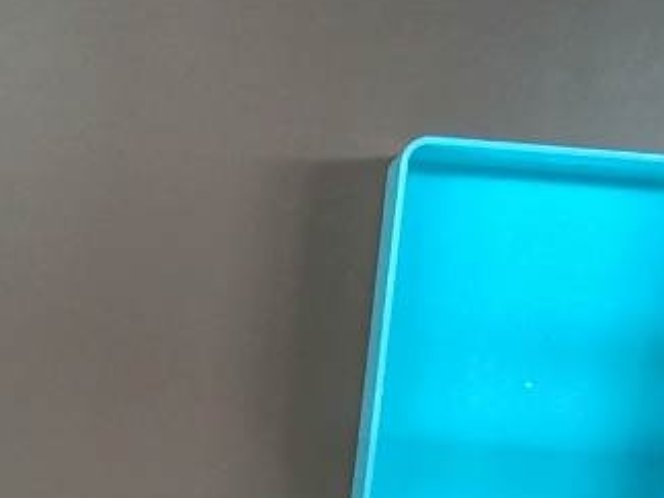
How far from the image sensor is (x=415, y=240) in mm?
546

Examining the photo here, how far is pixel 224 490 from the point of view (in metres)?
0.551

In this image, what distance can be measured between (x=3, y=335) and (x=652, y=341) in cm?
44.7

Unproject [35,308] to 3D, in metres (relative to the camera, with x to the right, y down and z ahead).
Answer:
(-0.204, 0.041, 0.525)

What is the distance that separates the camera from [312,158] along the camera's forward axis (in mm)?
533

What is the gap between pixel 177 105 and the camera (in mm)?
521

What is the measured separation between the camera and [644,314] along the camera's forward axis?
1.855 feet

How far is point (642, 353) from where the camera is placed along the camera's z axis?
56.8 centimetres

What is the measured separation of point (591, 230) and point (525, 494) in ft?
0.624

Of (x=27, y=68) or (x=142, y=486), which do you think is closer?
(x=27, y=68)

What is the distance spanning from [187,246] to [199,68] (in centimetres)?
11.7

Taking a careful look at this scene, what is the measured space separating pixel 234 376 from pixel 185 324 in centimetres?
4.9

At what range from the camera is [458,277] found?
0.551m

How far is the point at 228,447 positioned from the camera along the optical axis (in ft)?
1.797

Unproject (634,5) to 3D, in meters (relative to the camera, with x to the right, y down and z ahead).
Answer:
(0.191, -0.155, 0.543)

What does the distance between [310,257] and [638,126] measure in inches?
9.07

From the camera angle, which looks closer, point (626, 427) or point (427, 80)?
point (427, 80)

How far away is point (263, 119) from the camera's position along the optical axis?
0.527 metres

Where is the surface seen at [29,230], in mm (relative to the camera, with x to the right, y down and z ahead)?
(-205, -13, 519)

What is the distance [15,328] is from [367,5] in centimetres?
32.0
